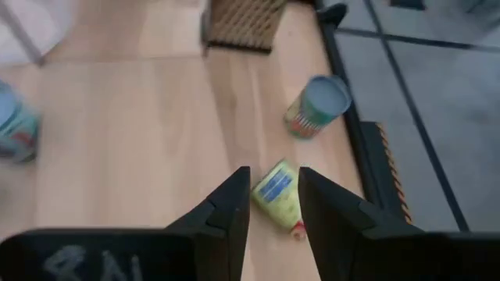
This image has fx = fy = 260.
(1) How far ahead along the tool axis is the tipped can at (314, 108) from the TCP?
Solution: About 22.6 centimeters along the axis.
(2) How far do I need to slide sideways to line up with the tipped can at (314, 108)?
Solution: Approximately 7.3 centimeters right.
